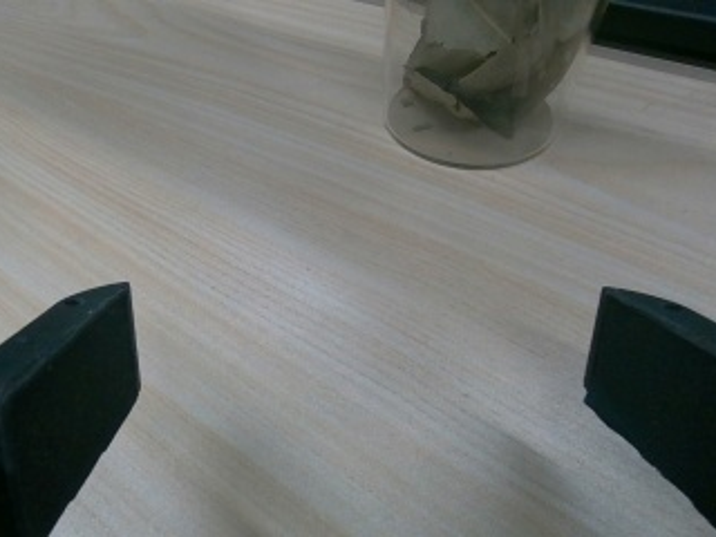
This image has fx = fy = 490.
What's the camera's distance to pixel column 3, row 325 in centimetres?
13.3 cm
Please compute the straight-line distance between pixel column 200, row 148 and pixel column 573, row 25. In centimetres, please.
13.0 cm
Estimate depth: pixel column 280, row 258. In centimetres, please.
14.8 cm
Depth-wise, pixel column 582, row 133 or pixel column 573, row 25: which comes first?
Pixel column 573, row 25
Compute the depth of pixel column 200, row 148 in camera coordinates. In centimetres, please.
18.2 cm
